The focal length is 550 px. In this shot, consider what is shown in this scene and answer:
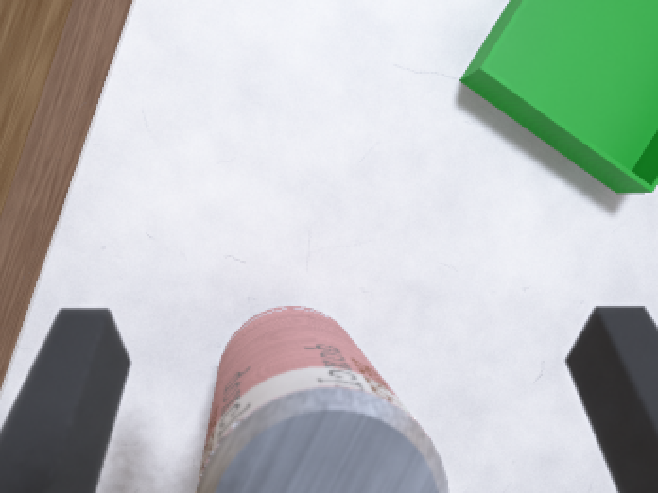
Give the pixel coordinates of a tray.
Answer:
[634, 25]

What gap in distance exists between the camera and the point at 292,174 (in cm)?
24.7

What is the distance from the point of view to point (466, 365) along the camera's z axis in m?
0.266

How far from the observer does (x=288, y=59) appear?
24.3cm

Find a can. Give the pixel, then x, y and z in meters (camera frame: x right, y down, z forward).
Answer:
[314,478], at (-0.004, 0.057, 0.132)

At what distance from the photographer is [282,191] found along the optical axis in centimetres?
24.7

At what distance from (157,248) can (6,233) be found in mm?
795

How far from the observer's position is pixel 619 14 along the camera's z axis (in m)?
0.262

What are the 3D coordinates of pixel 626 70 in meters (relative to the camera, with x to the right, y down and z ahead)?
(0.140, -0.083, 0.264)

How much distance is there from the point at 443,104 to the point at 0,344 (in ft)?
3.003

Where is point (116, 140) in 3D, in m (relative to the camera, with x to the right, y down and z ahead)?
(-0.092, -0.046, 0.235)

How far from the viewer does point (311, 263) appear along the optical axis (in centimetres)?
25.2

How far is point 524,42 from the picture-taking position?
25.6 centimetres

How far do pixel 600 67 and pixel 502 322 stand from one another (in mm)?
129

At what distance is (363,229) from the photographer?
0.254m
